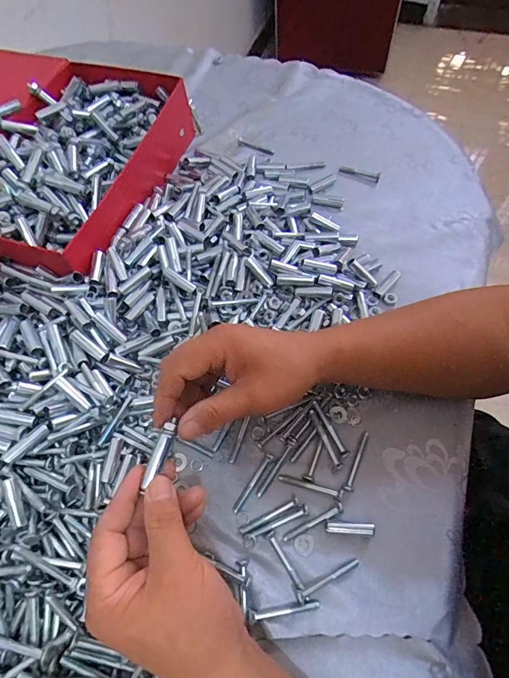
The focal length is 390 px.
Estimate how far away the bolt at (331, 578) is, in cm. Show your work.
Endpoints: (297, 600), (357, 559)
Physical span ≈ 5.8 cm
Span in the image = √((357 - 297)² + (600 - 559)²) = 73 px
Depth = focal length · physical span / span in the image = 390 · 5.8 / 73 = 31.0 cm
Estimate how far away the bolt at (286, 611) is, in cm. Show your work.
Endpoints: (245, 617), (319, 601)
Physical span ≈ 5.8 cm
Span in the image = √((319 - 245)² + (617 - 601)²) = 76 px
Depth = focal length · physical span / span in the image = 390 · 5.8 / 76 = 29.8 cm
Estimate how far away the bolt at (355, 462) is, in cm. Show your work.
Endpoints: (366, 432), (346, 492)
Physical span ≈ 5.7 cm
Span in the image = √((366 - 346)² + (492 - 432)²) = 63 px
Depth = focal length · physical span / span in the image = 390 · 5.7 / 63 = 35.3 cm
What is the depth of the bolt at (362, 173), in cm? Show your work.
Endpoints: (338, 170), (379, 178)
Physical span ≈ 5.7 cm
Span in the image = √((379 - 338)² + (178 - 170)²) = 42 px
Depth = focal length · physical span / span in the image = 390 · 5.7 / 42 = 52.9 cm
